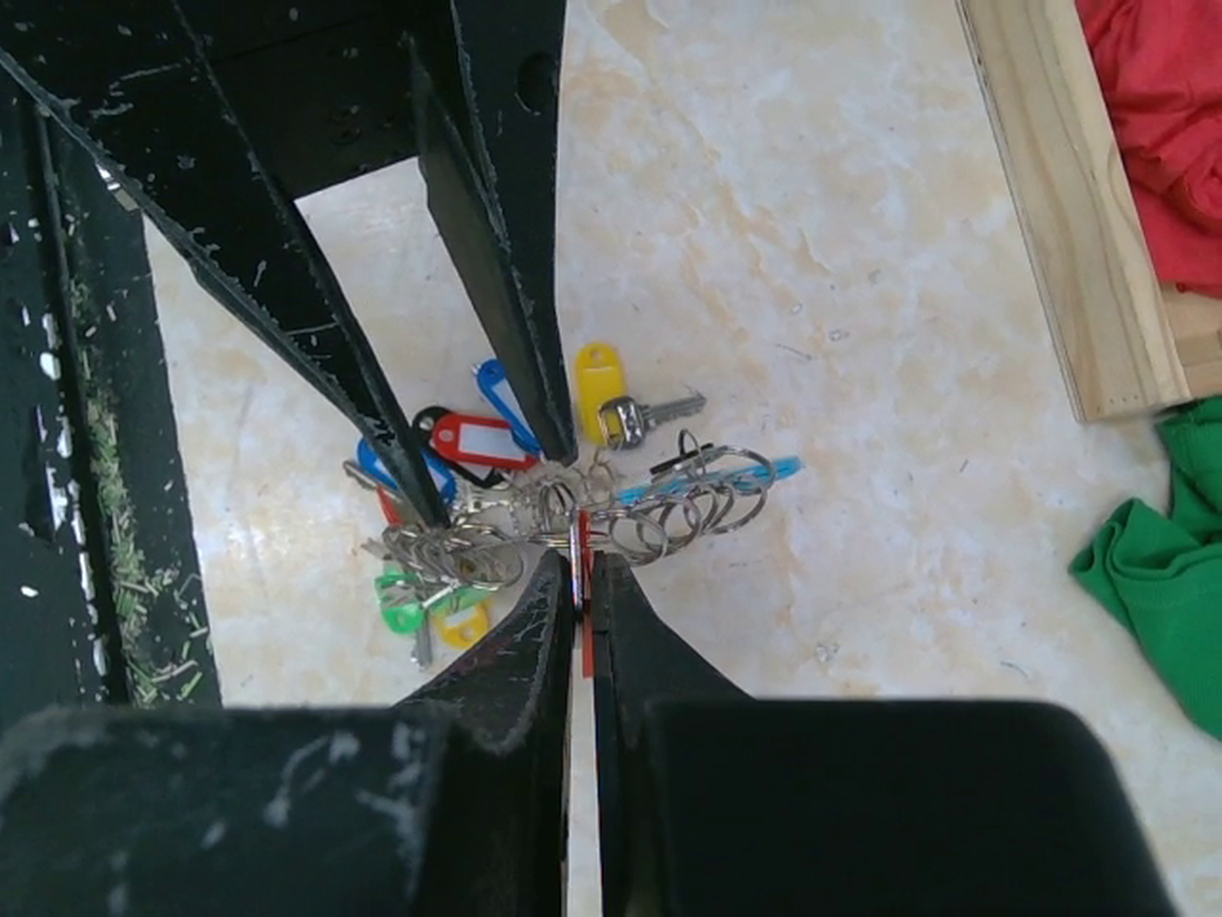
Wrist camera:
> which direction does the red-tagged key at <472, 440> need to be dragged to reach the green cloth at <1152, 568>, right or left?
Right
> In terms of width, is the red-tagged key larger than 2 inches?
Nope
